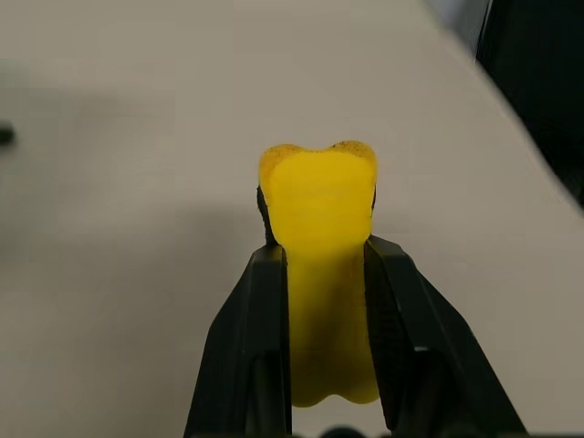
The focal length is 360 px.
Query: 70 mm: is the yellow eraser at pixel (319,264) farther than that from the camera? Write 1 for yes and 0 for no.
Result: 1
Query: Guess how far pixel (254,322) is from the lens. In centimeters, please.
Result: ~6.6 cm.
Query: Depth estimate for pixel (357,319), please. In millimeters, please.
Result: ~93 mm.
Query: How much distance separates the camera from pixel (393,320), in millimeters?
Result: ~70 mm.
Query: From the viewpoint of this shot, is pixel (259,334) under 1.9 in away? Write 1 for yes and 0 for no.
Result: 0
